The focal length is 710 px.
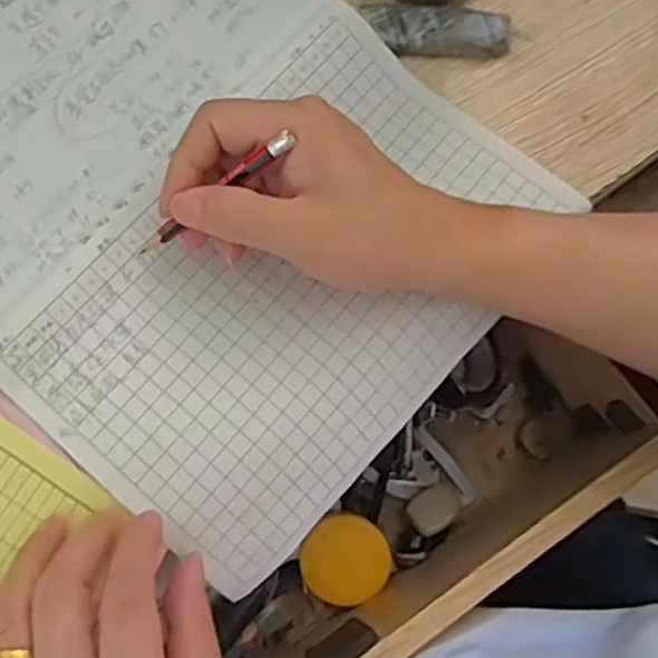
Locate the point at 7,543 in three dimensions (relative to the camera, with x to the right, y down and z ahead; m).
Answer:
(-0.136, 0.091, 0.280)

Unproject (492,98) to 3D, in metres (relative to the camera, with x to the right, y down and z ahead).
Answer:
(0.082, -0.123, 0.394)

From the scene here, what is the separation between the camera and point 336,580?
0.434m

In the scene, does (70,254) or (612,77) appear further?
(612,77)

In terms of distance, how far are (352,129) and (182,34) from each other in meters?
0.127

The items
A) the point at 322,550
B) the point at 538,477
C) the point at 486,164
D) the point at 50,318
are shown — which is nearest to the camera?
the point at 50,318

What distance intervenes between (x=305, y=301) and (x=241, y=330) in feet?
0.109

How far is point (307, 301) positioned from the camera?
0.336 m

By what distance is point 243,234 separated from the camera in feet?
0.921

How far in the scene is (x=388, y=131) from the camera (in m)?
0.374

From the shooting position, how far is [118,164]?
0.328m

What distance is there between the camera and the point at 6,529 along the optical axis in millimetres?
282

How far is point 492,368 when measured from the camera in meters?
0.476

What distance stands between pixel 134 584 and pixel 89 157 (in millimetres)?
198

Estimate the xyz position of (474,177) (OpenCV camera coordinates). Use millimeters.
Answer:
(69, -78, 376)

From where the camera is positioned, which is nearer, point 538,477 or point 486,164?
point 486,164

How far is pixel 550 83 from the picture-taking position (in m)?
0.405

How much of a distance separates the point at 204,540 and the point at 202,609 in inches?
1.25

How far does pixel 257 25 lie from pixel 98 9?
0.084 m

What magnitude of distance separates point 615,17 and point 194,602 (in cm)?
37.7

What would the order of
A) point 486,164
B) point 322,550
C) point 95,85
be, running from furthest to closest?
1. point 322,550
2. point 486,164
3. point 95,85

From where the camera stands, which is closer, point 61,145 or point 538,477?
point 61,145

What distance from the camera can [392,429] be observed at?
0.350 meters
